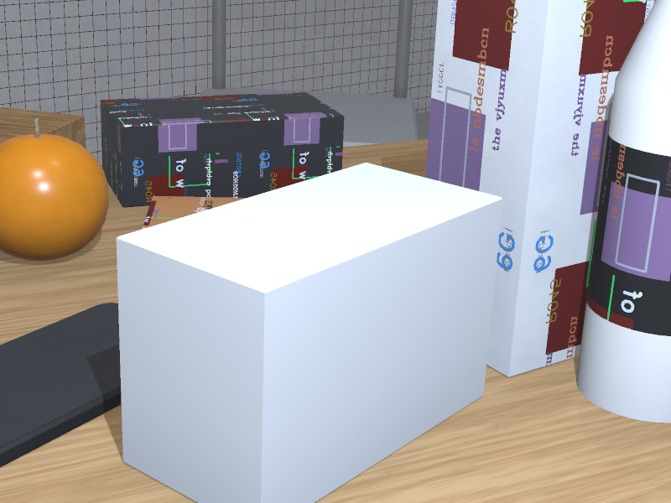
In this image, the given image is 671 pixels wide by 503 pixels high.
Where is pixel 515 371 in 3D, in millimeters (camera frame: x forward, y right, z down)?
(495, 82, 55)

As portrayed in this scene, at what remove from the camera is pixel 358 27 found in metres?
3.850

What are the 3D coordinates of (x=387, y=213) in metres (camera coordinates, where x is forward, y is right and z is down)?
(0.419, 0.020, -0.015)

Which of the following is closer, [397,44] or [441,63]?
[441,63]

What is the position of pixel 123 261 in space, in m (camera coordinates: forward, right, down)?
(0.383, -0.074, 0.003)

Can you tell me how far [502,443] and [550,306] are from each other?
8.2 cm

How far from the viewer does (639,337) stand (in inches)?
17.77

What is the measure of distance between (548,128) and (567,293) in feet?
0.273

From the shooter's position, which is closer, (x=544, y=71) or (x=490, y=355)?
(x=544, y=71)

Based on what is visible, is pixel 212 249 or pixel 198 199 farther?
pixel 198 199

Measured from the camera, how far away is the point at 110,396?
1.472ft

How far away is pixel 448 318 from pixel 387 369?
4.0 centimetres

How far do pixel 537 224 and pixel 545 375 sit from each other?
7.4cm

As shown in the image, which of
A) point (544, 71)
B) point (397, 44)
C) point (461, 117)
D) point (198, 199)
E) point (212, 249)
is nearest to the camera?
point (212, 249)

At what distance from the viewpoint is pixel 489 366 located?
1.657ft

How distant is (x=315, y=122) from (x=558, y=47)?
0.300 meters

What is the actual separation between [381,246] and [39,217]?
25.3 cm

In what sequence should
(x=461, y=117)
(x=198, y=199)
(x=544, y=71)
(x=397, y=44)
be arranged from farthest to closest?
(x=397, y=44) → (x=198, y=199) → (x=461, y=117) → (x=544, y=71)

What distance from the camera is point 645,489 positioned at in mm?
412

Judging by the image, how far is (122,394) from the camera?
0.403 meters

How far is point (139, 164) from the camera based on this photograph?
69.5 centimetres

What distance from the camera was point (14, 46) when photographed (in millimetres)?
3001

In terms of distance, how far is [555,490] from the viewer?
1.340ft
